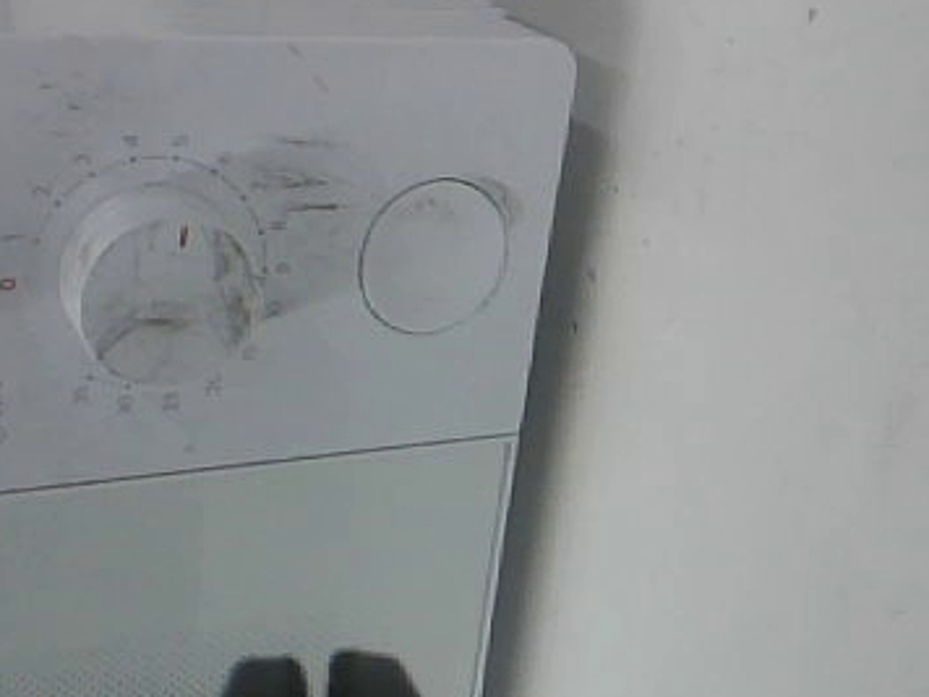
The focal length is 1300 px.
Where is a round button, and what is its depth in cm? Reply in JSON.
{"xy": [431, 262], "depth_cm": 28.3}
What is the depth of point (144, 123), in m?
0.248
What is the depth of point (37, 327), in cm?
25.8
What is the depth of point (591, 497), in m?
0.317
